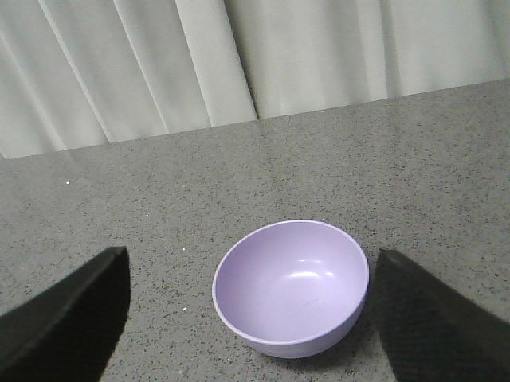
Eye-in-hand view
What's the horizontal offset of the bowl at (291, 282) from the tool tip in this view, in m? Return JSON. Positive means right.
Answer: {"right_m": 0.038}
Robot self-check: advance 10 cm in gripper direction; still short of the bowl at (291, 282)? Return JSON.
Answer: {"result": true}
